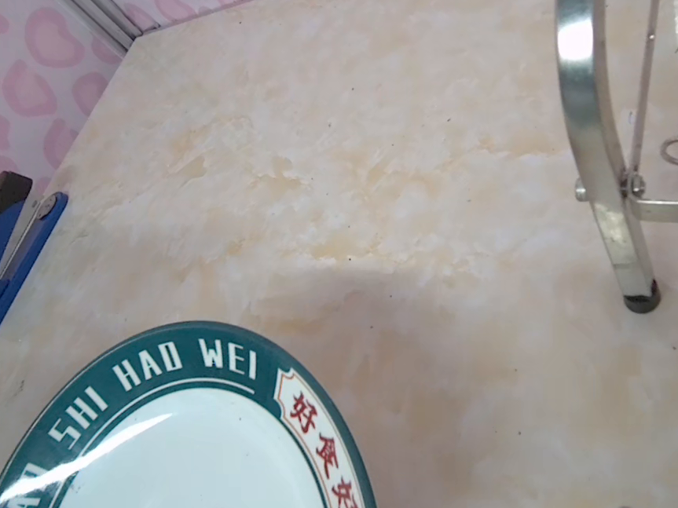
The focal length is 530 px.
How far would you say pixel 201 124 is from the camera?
540mm

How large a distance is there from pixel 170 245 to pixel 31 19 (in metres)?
0.45

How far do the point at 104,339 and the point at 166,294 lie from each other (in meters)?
0.07

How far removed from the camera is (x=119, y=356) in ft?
0.84

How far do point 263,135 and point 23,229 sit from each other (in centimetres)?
30.0

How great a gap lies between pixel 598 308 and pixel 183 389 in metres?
0.19

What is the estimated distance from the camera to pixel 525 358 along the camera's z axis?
24.7cm

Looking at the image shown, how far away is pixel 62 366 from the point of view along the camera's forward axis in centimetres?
47.6

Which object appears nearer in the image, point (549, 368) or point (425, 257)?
point (549, 368)

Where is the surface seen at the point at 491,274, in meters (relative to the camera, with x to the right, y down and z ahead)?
(0.084, 0.011, 0.278)

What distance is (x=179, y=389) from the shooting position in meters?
0.25

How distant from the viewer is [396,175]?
0.36 meters

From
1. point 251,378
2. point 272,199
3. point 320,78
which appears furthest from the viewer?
point 320,78

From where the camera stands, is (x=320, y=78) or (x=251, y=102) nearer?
(x=320, y=78)

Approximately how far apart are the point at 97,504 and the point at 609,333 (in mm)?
243

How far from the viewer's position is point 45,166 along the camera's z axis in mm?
754

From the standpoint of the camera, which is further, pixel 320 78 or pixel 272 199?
pixel 320 78

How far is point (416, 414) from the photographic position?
268mm

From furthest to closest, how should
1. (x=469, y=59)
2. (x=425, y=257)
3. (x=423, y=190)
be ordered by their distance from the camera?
(x=469, y=59) > (x=423, y=190) > (x=425, y=257)

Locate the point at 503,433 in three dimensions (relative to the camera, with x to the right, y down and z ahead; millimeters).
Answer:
(78, 79, 238)

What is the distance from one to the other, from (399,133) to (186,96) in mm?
302

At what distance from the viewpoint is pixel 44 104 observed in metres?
0.75

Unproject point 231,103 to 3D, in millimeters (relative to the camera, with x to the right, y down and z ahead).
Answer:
(-100, -137, 528)
